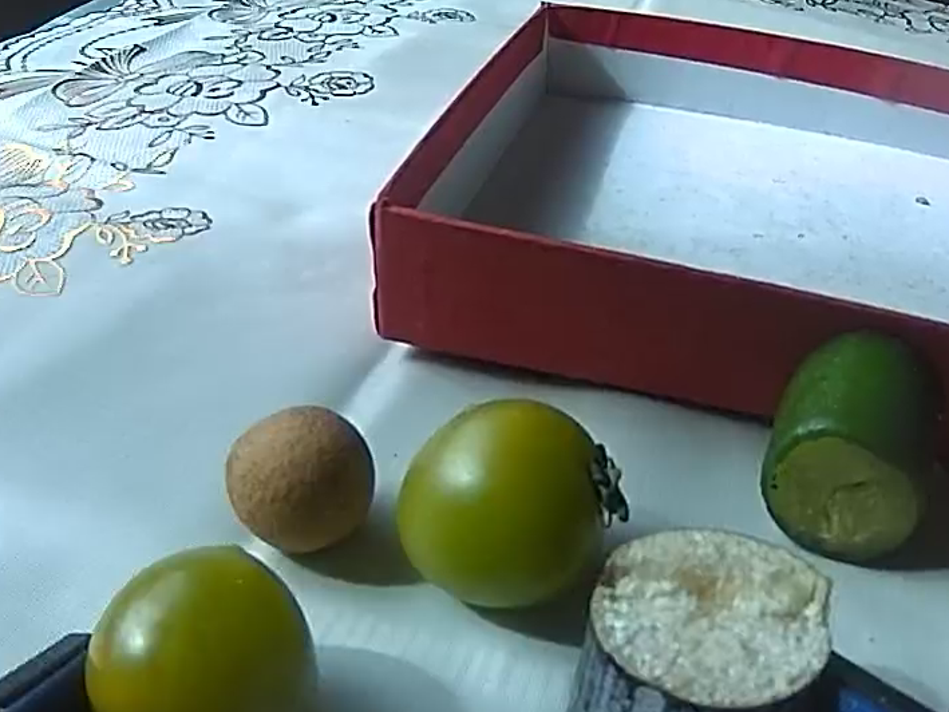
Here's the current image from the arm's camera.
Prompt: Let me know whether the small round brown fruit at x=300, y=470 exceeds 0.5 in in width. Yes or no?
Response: Yes

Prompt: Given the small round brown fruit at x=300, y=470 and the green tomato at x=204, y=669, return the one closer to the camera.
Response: It's the green tomato.

